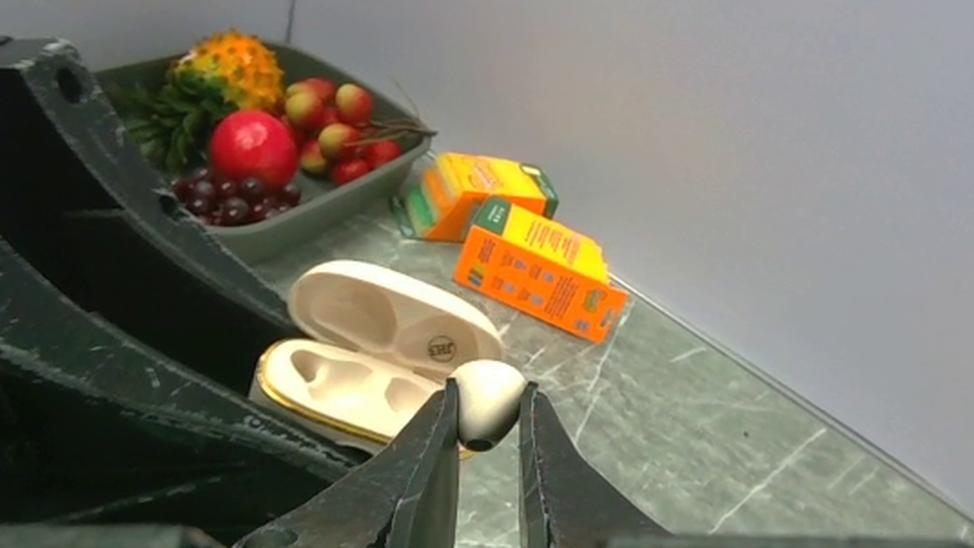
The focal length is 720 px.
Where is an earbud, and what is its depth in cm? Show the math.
Pixel: (490, 385)
Edge pixels: (486, 360), (496, 445)
Apparent span = sqrt((496 - 486)^2 + (445 - 360)^2) = 86 px
Physical span ≈ 1.7 cm
Depth = focal length * physical span / apparent span = 720 * 1.7 / 86 = 14.2 cm
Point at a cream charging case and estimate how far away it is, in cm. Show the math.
Pixel: (394, 332)
Edge pixels: (343, 444), (415, 279)
Apparent span = sqrt((415 - 343)^2 + (444 - 279)^2) = 180 px
Physical span ≈ 4.1 cm
Depth = focal length * physical span / apparent span = 720 * 4.1 / 180 = 16.4 cm
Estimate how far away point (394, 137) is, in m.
0.760
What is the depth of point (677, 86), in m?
0.720
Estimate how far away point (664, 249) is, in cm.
80.2
